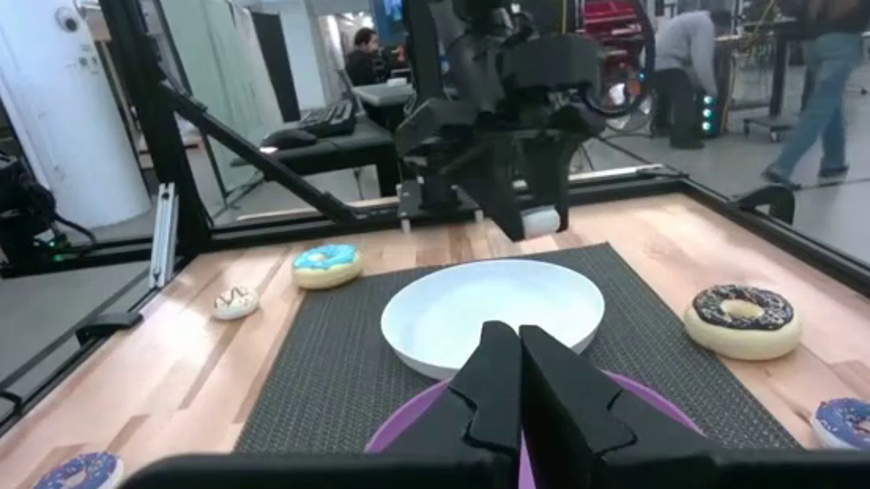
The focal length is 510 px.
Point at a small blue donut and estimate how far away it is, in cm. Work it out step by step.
Pixel: (331, 254)
Endpoints: (298, 257), (355, 257)
Apparent span = 355 - 298 = 57 px
True span ≈ 7.0 cm
Distance = focal length * true span / apparent span = 510 * 7.0 / 57 = 62.6 cm
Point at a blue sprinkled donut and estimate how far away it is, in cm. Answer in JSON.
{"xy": [76, 488], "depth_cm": 31.1}
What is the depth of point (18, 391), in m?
0.447
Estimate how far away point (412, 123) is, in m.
0.337
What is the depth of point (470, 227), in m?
0.723
